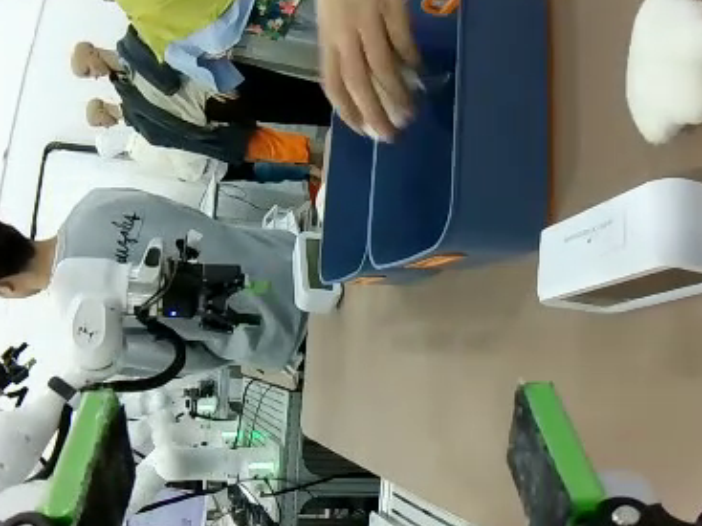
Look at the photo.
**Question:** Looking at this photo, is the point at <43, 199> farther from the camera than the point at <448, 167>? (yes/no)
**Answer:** yes

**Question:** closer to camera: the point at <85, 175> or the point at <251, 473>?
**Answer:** For the point at <85, 175> versus the point at <251, 473>, closer to the camera is the point at <251, 473>.

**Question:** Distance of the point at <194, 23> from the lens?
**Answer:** Judging by eye, the point at <194, 23> is 7.0 ft from the camera.

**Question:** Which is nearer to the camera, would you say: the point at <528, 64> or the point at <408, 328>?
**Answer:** Between the point at <528, 64> and the point at <408, 328>, the lens is nearest to the point at <528, 64>.

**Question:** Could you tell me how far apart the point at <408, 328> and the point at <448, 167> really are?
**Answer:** The estimated distance from the point at <448, 167> to the point at <408, 328> is 0.7 ft.

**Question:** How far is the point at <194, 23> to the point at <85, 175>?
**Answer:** Going straight from the point at <194, 23> to the point at <85, 175> covers 9.5 ft.

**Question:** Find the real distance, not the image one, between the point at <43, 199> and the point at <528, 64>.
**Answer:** The Euclidean distance from the point at <43, 199> to the point at <528, 64> measures 15.2 ft.

